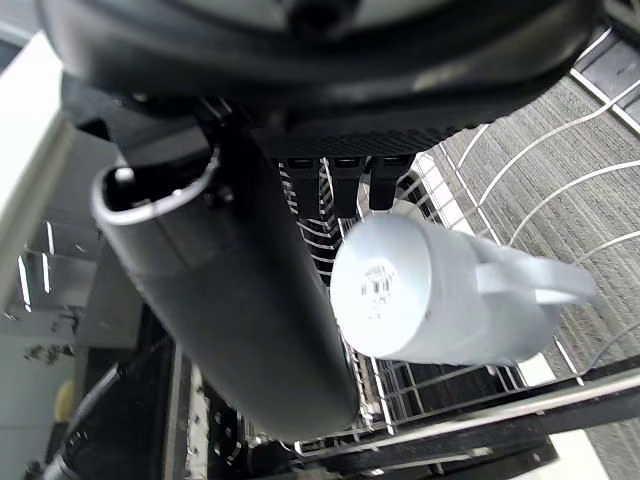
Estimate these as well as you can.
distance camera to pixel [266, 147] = 7.5 centimetres
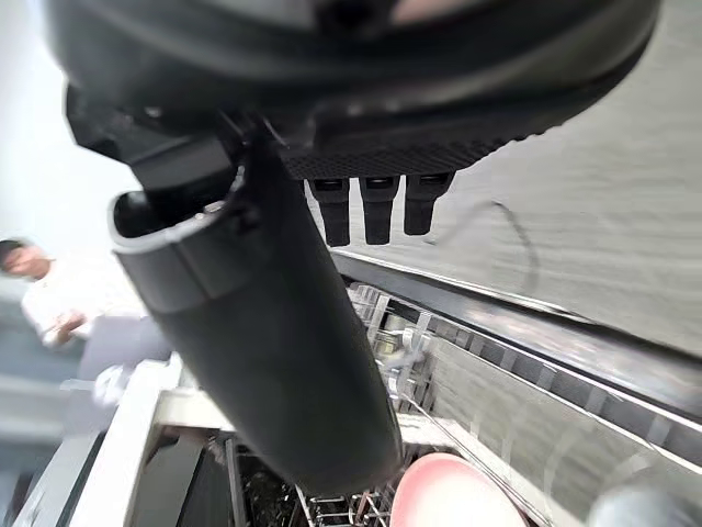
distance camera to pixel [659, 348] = 18.9 centimetres
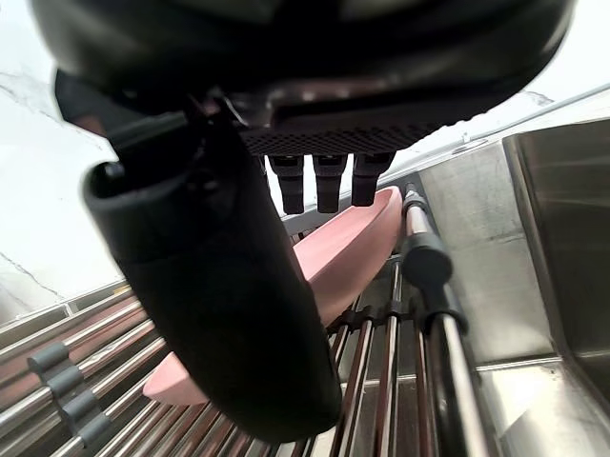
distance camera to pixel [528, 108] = 31.6 centimetres
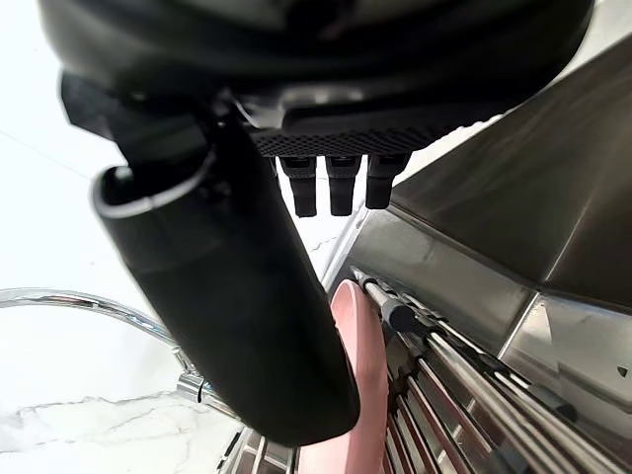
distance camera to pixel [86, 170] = 44.5 centimetres
